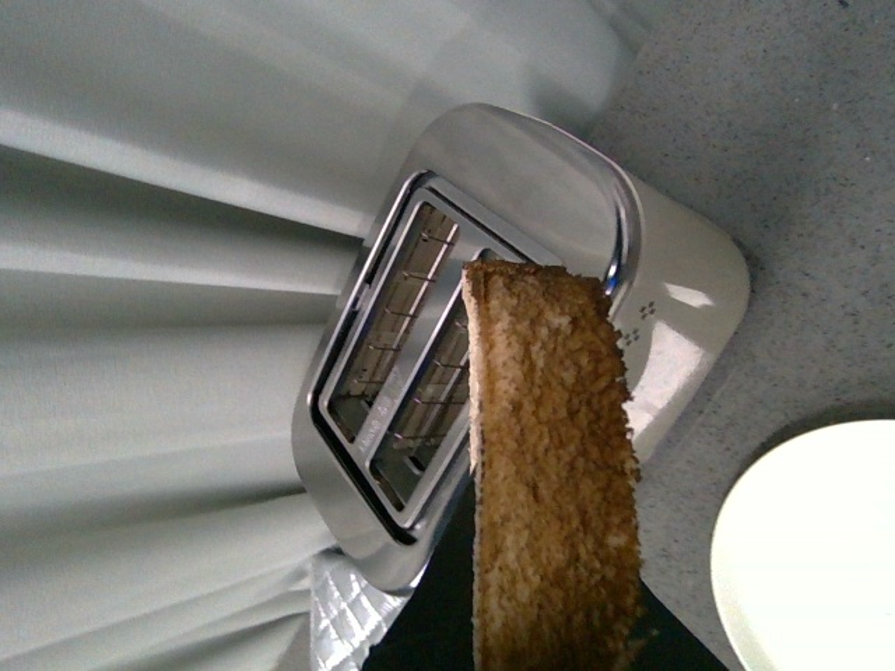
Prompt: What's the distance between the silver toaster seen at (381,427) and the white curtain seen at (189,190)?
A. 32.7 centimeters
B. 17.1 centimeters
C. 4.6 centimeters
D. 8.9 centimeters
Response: B

